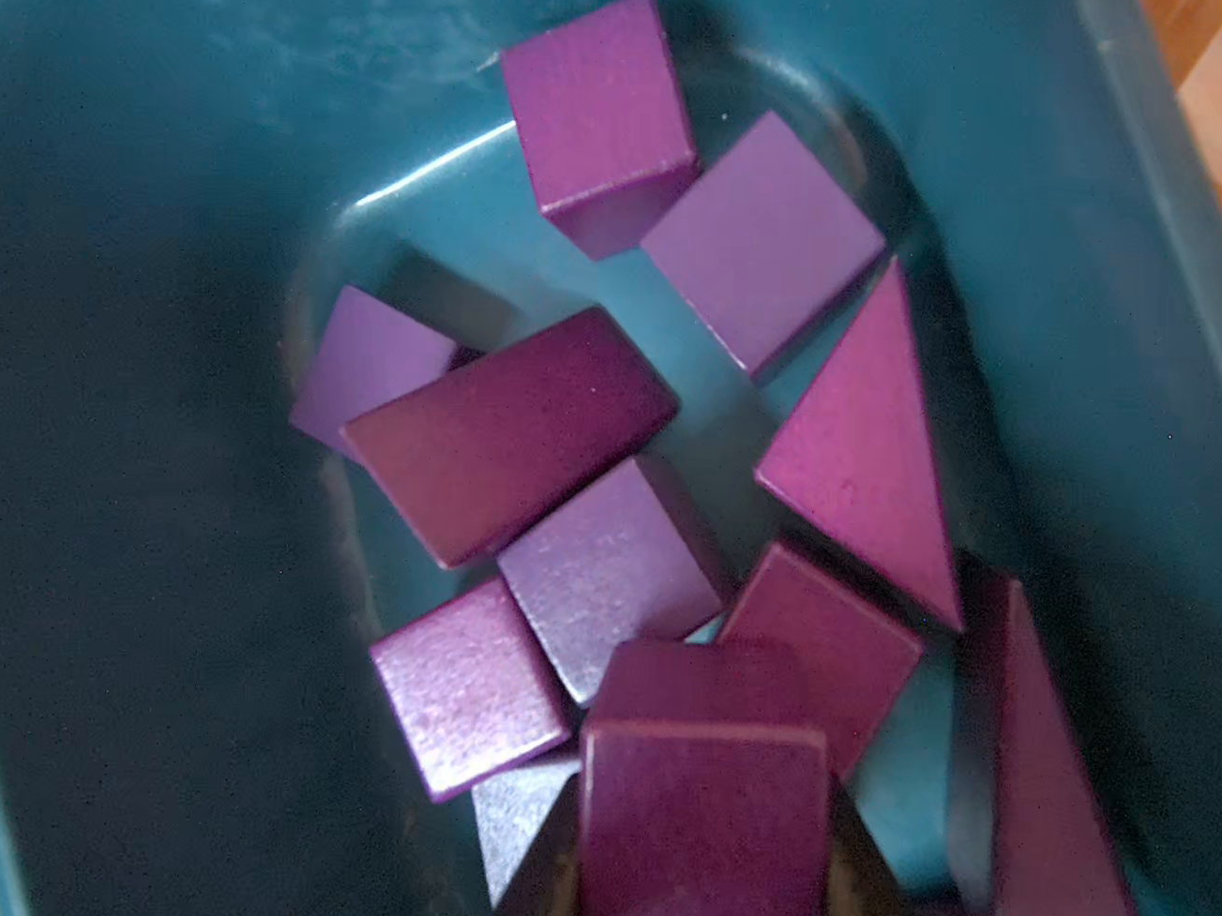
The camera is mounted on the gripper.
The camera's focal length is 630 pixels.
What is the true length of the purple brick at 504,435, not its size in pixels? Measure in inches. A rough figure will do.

2

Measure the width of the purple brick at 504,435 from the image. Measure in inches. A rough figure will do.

1

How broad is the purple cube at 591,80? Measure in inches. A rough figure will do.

1

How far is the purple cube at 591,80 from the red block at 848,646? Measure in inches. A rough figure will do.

4

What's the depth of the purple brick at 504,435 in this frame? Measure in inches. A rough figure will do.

4

